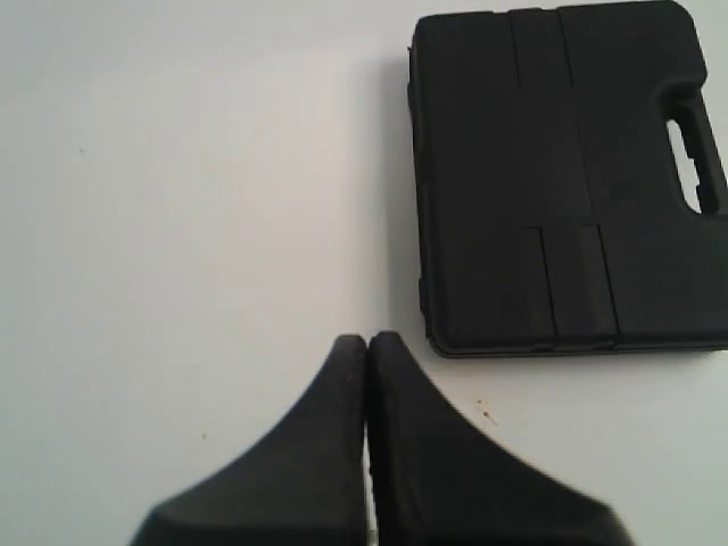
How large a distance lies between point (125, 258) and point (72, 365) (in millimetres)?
88

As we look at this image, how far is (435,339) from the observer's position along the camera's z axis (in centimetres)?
36.4

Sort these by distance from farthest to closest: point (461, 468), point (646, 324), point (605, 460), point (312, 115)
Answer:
point (312, 115) > point (605, 460) > point (646, 324) > point (461, 468)

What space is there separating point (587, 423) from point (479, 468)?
14.09 inches

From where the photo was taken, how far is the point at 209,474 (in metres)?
0.389

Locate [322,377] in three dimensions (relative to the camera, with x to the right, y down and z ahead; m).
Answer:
(-0.007, 0.022, 0.095)

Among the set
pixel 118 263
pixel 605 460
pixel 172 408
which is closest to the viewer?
pixel 605 460

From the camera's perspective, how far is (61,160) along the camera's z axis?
0.483 meters

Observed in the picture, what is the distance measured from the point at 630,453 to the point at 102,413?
369mm

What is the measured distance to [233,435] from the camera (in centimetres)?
40.0

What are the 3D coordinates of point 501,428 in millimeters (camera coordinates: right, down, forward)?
(95, 124, 385)

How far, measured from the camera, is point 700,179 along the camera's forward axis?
409mm

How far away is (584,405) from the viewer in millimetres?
387

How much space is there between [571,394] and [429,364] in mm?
99

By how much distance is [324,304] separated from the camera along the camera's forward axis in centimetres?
42.8

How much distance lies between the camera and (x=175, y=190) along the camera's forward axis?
0.468m

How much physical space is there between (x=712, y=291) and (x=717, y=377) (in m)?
0.076

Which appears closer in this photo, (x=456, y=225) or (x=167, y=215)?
(x=456, y=225)

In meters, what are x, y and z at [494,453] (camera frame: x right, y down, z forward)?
(0.017, 0.026, 0.072)

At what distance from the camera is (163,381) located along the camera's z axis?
1.364ft

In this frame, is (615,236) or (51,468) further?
(51,468)

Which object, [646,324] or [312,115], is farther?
[312,115]

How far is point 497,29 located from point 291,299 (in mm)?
262
